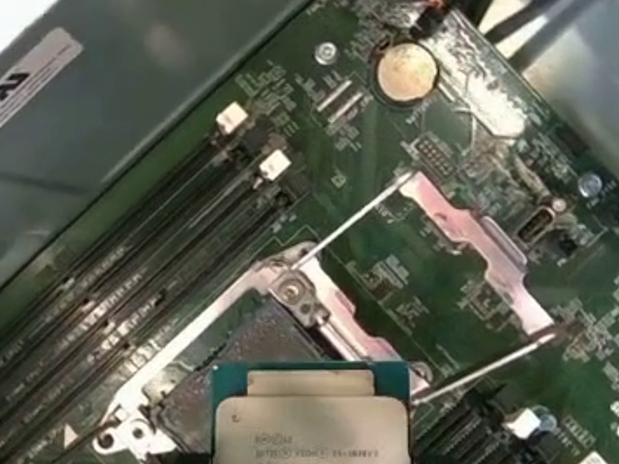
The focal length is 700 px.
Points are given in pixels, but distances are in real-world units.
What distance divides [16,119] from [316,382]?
0.087 m

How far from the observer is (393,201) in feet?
0.785

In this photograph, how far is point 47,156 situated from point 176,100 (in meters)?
0.062

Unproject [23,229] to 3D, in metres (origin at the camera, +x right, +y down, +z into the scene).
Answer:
(-0.086, -0.001, 0.203)

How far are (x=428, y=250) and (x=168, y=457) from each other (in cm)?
11.3

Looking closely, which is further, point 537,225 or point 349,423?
point 537,225

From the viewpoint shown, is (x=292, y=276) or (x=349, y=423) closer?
(x=349, y=423)

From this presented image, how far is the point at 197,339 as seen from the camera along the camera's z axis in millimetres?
236

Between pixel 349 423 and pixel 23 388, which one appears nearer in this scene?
pixel 349 423

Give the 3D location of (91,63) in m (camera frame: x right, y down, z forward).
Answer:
(-0.046, -0.035, 0.143)

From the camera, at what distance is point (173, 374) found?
0.235 metres

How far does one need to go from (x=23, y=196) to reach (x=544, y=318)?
0.563 feet

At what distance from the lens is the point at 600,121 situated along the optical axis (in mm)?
256

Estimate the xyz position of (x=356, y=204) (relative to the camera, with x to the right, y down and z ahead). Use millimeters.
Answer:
(16, -9, 239)

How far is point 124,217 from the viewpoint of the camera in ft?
0.760

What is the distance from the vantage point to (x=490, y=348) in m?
0.242

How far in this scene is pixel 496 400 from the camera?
22.4 centimetres

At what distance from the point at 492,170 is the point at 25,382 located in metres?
0.176

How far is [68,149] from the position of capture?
177mm

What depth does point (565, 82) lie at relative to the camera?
0.255 meters

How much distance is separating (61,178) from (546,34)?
0.179m
